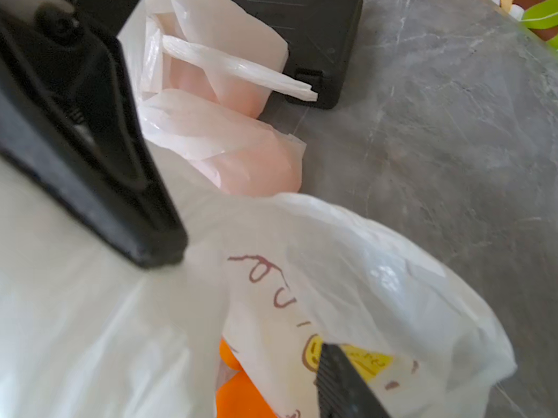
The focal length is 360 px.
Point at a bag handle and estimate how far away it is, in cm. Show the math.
Location: (201, 56)
Opposite edges: (162, 43), (316, 95)
Apparent size = sqrt((316 - 162)^2 + (95 - 43)^2) = 163 px
Actual size ≈ 15.8 cm
Depth = focal length * actual size / apparent size = 360 * 15.8 / 163 = 34.9 cm
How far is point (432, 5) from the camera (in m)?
0.574
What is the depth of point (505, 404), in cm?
29.5
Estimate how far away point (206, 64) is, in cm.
34.7
